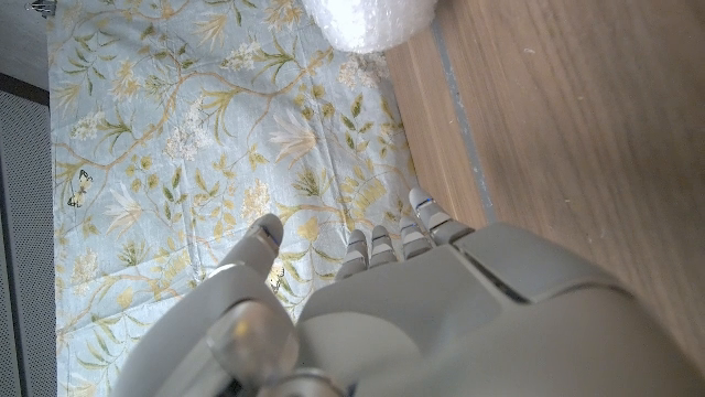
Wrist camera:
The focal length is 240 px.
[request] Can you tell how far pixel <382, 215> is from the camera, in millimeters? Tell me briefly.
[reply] From where the picture was taken, pixel <382, 215> is about 457 mm away.
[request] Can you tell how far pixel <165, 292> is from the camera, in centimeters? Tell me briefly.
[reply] The z-distance from the camera to pixel <165, 292> is 50.7 cm.
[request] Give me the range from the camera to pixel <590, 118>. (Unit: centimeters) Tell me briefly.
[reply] The distance from the camera to pixel <590, 118> is 12.3 cm.
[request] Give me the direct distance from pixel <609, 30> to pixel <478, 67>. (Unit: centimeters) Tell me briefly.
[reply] Measured point to point, pixel <609, 30> and pixel <478, 67> are 10.4 cm apart.
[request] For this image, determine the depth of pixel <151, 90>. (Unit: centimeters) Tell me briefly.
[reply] Relative to the camera, pixel <151, 90> sits at a depth of 60.1 cm.
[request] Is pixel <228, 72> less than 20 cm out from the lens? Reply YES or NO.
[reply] NO
